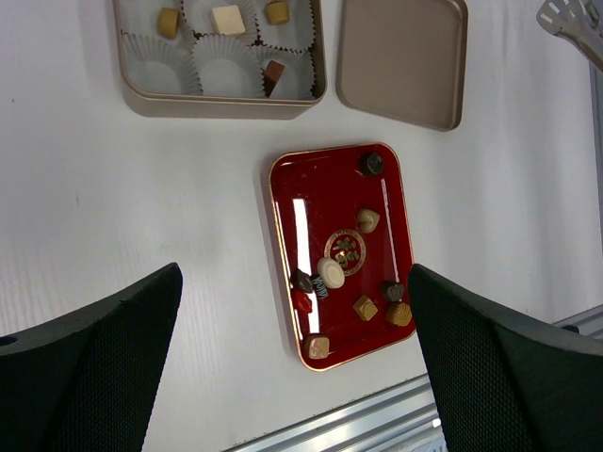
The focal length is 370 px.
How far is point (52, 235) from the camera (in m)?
0.318
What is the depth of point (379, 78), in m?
0.453
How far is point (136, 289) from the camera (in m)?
0.114
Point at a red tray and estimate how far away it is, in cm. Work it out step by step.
Pixel: (318, 188)
Opposite edges: (330, 149), (362, 354)
Size in pixels = √((362 - 330)² + (354 - 149)²) = 207 px
True size ≈ 24.1 cm
Distance from the camera = focal length · true size / size in pixels = 370 · 24.1 / 207 = 43.1 cm
